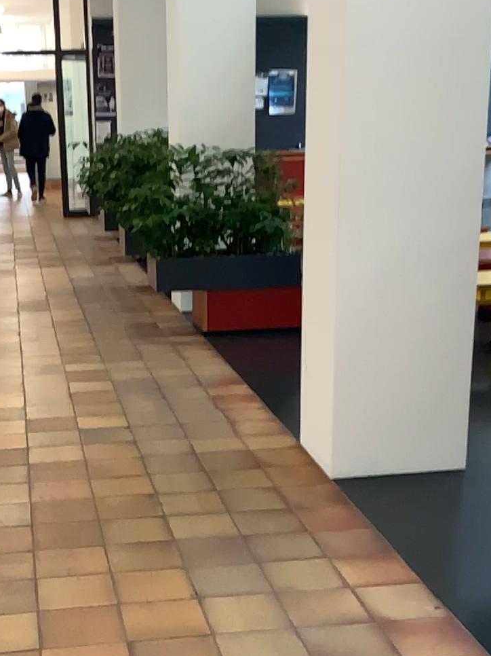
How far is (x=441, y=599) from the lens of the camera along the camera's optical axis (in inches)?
134

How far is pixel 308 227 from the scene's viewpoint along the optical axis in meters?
4.36

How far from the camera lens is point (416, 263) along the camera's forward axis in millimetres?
4406

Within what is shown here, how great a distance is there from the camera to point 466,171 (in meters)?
4.42

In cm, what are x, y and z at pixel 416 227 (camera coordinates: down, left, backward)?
(-39, -67, -438)

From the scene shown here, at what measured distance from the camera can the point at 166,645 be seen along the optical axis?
3045 millimetres

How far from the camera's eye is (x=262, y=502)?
4.22 m

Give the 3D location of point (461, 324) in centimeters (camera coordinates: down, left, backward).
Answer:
(-1, -88, -454)

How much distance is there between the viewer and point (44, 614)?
3216 millimetres

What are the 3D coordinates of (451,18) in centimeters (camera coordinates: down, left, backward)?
(-115, -77, -425)

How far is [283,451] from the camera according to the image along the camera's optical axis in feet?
15.9

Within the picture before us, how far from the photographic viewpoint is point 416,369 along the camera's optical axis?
14.8 feet
